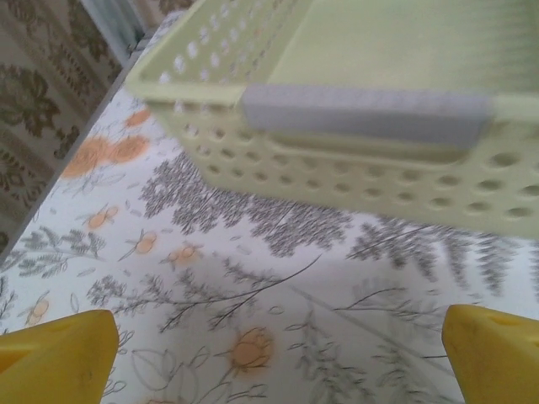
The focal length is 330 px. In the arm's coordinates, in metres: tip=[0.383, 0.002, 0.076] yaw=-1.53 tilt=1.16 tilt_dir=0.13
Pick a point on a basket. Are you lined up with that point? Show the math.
Basket: at (386, 107)
Where the gripper would land if lowered vertically: (305, 370)
Gap right in the image ≈ 0.040 m
Gap up in the image ≈ 0.054 m
Image right, in the arm's axes = (cos(yaw), sin(yaw)) = (cos(-1.53), sin(-1.53)) = (0.041, -0.999)
Image up, in the arm's axes = (-sin(yaw), cos(yaw)) = (0.999, 0.041)
Move = gap right × image right + gap up × image up = 0.040 × (0.041, -0.999) + 0.054 × (0.999, 0.041) = (0.056, -0.038) m
New position = tip + move = (0.383, 0.002) + (0.056, -0.038) = (0.439, -0.036) m
Distance to move = √(0.056² + (-0.038)²) = 0.068 m
Lined up (within 0.02 m)? 0.068 ≥ 0.02, so no
